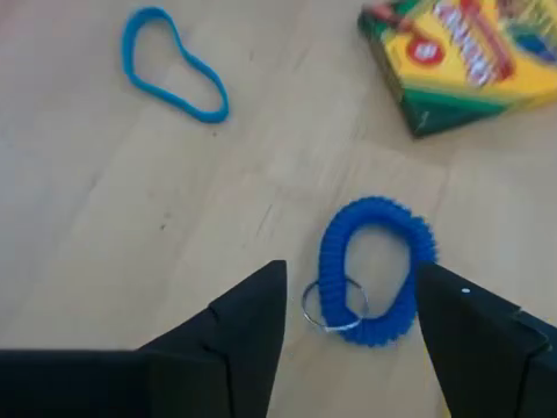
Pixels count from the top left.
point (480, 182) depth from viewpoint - 16 cm
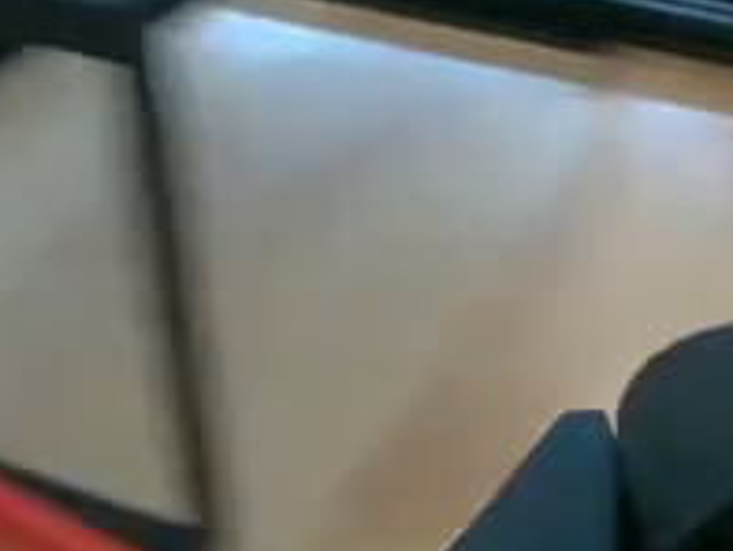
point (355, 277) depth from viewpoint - 40 cm
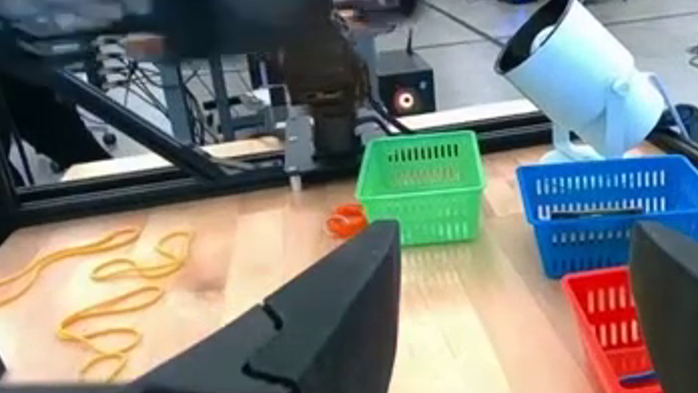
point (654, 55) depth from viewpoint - 372 cm
